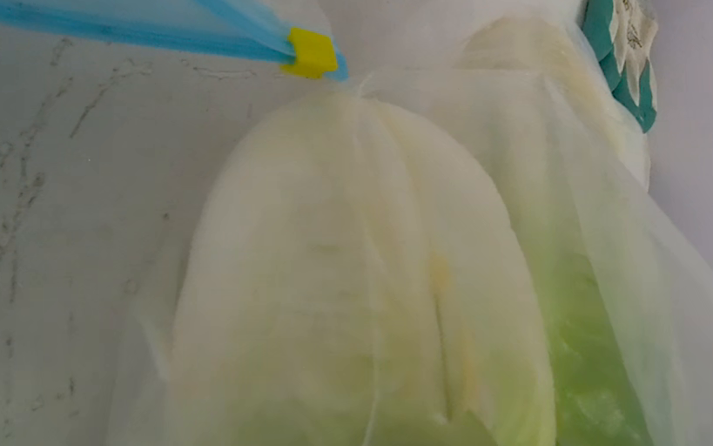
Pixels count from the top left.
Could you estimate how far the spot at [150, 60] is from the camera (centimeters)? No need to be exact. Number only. 17
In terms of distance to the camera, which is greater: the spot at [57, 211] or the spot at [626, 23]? spot at [626, 23]
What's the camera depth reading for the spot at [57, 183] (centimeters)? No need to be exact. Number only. 16
